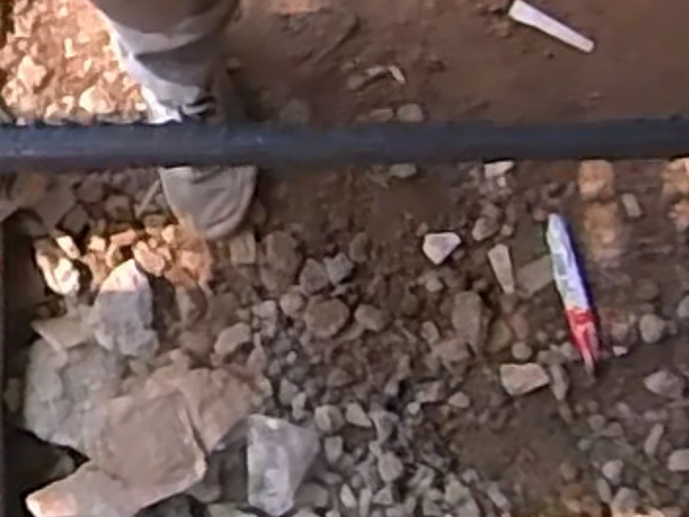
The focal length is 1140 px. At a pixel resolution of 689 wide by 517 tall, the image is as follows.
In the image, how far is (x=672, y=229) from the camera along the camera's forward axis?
48.99 inches

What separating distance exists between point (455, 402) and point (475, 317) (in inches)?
3.65

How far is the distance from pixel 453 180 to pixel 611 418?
29.8 centimetres

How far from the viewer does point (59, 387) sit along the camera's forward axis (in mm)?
1171

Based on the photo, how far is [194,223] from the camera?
118.9 centimetres

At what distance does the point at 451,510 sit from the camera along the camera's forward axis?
3.964 ft

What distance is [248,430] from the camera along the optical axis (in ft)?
3.842

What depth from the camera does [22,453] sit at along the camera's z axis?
3.927 ft

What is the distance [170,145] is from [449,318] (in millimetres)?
932

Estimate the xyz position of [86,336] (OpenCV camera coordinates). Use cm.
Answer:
(-26.8, 8.1, 117.8)

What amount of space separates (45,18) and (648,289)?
2.339ft

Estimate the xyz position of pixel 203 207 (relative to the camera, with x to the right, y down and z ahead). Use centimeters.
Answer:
(-14.7, -5.3, 118.1)

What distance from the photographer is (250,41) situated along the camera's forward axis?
1258 millimetres

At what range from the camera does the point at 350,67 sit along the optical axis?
1293 mm

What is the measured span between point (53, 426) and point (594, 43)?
71.9 centimetres

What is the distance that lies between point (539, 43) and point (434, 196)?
8.46 inches

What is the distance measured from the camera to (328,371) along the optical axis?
1.218 metres

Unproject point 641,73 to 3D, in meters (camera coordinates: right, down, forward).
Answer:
(0.329, -0.207, 1.273)
